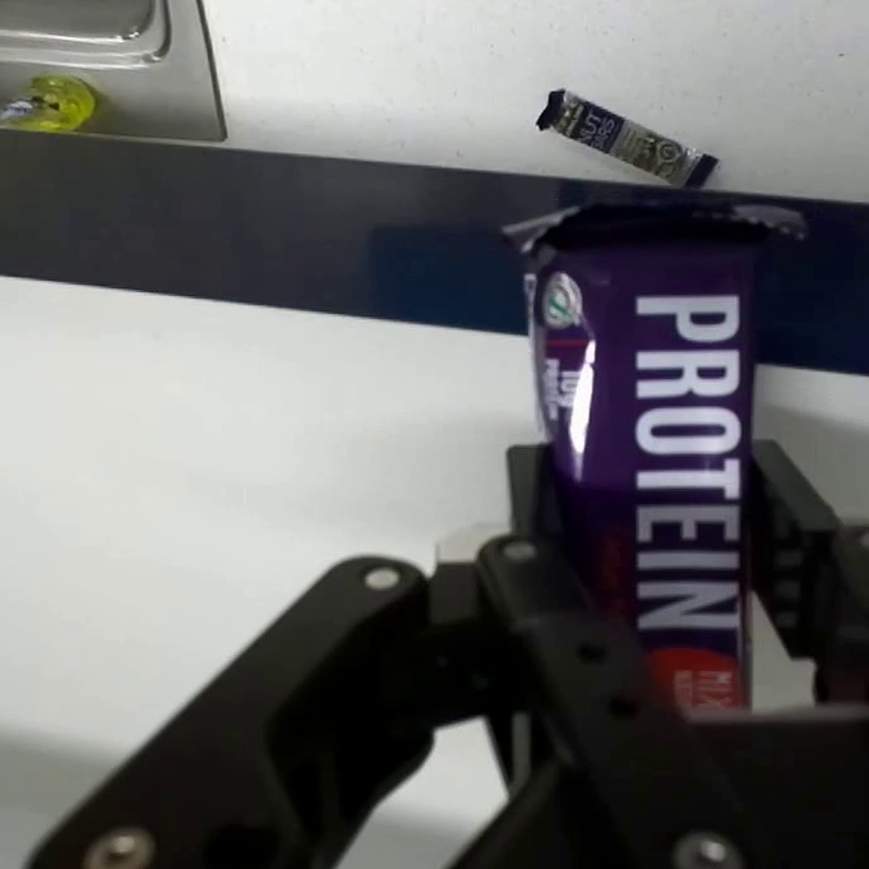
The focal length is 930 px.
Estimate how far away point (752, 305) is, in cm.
14.4
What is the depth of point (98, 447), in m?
0.253
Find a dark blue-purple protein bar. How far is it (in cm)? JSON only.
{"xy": [651, 374], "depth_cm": 14.6}
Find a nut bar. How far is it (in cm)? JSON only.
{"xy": [627, 137], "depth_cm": 84.6}
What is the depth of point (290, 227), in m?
0.233
